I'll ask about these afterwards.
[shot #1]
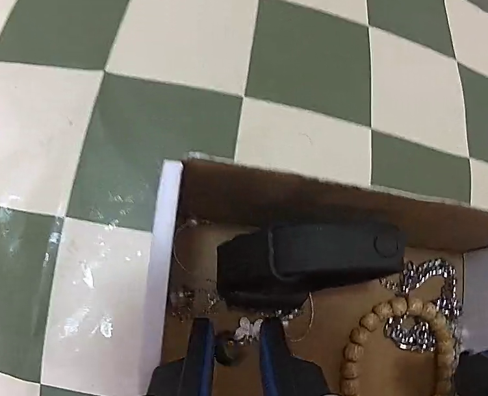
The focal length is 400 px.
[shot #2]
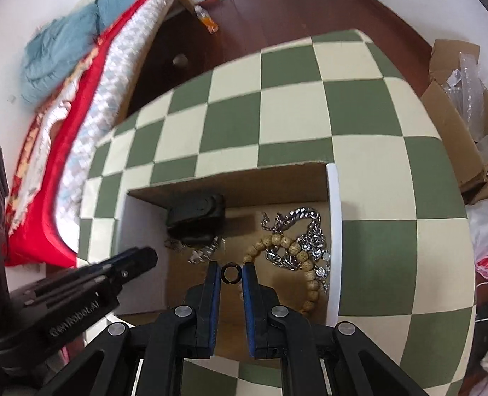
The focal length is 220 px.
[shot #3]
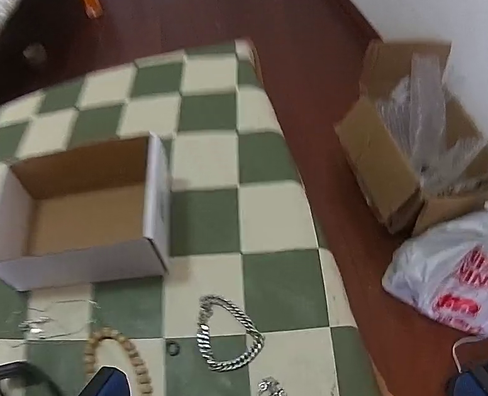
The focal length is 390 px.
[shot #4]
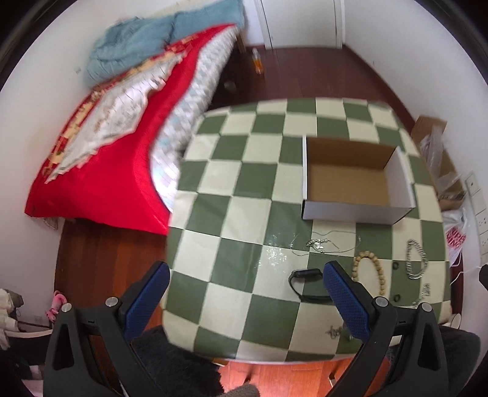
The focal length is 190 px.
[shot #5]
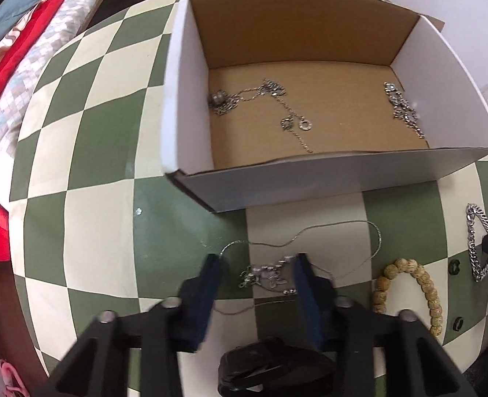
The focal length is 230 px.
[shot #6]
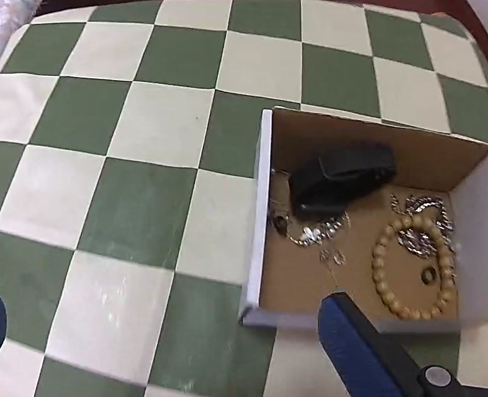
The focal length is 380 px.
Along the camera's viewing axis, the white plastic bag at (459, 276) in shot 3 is 59.4 cm out.
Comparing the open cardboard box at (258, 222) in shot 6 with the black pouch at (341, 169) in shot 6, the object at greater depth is the black pouch.
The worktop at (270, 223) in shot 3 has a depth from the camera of 35.7 cm.
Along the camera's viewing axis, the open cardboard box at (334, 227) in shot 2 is 10.2 cm out.
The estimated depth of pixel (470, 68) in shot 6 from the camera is 35.6 cm.
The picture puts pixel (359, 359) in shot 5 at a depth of 4.6 cm.
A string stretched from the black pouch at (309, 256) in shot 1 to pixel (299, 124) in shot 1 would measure 9.0 cm.
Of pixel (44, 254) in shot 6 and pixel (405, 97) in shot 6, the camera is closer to pixel (44, 254) in shot 6.
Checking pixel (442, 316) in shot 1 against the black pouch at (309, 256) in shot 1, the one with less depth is the black pouch at (309, 256) in shot 1.
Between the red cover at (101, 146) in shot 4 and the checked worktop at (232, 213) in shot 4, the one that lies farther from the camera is the red cover.
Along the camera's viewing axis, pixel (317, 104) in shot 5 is 14.1 cm out.
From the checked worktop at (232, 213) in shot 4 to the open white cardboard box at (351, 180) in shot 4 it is 21.7 cm.
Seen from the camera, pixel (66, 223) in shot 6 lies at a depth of 25.1 cm.
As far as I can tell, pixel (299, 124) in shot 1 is 20.4 cm from the camera.
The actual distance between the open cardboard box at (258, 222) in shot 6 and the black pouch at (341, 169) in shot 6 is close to 7.2 cm.
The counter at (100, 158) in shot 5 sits 14.4 cm from the camera.
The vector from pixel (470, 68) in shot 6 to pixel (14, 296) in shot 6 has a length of 48.6 cm.
